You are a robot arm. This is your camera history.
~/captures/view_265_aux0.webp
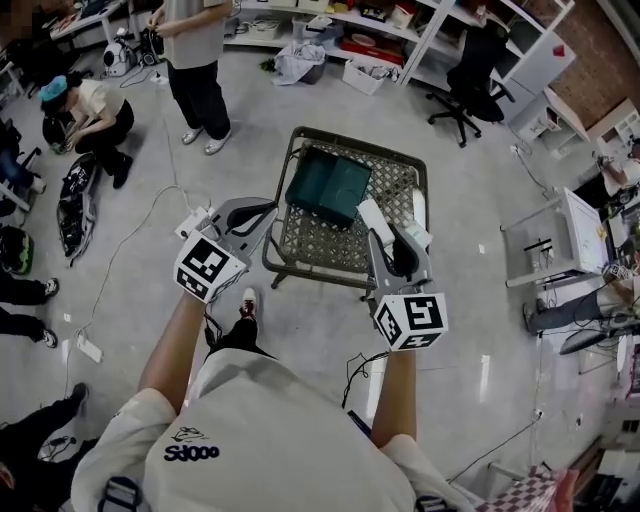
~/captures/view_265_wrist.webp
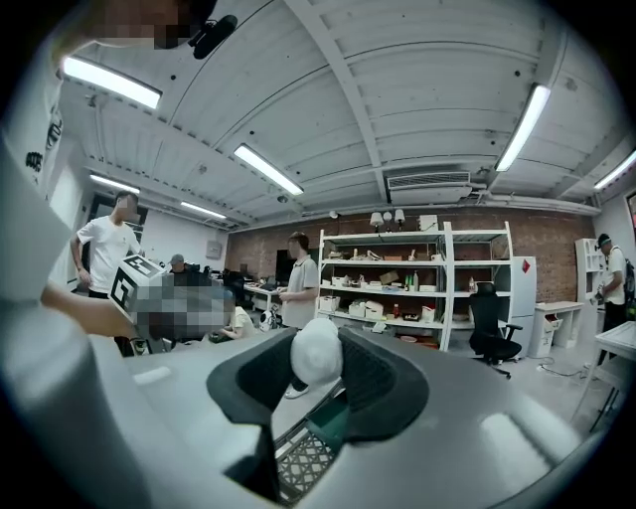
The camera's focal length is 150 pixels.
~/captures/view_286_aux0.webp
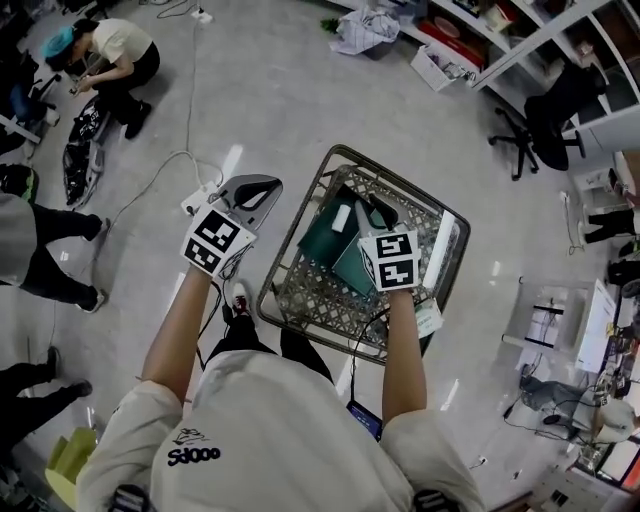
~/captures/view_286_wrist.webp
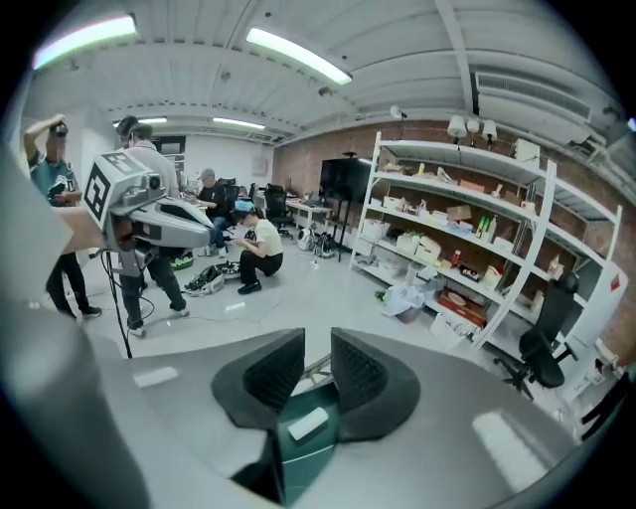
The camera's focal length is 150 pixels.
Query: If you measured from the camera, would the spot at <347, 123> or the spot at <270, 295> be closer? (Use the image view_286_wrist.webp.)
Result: The spot at <270, 295>.
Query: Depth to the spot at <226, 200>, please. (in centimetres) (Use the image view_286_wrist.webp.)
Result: 198 centimetres.
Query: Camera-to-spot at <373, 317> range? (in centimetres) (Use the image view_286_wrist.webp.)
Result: 144 centimetres.
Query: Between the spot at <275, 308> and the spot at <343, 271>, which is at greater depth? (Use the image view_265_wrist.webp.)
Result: The spot at <275, 308>.
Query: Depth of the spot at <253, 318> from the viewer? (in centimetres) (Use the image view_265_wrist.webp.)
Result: 315 centimetres.
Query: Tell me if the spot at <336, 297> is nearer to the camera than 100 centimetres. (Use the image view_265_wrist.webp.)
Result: No.
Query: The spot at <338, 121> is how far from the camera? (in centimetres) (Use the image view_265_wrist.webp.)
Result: 132 centimetres.
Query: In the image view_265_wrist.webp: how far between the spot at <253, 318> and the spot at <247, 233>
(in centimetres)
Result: 270 centimetres.
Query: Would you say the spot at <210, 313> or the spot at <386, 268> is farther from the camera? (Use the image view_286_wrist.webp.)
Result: The spot at <386, 268>.
